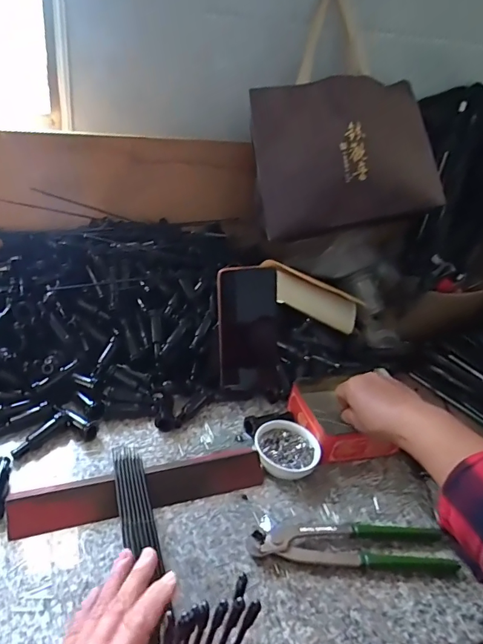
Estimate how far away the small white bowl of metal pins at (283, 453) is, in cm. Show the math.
Edges: (255, 448), (321, 448)
Real size ≈ 7.6 cm
Size in pixels = 321 − 255 = 66 px
Focal length ≈ 430 px
Distance from the camera = focal length × real size ÷ size in pixels = 430 × 7.6 ÷ 66 = 49.5 cm
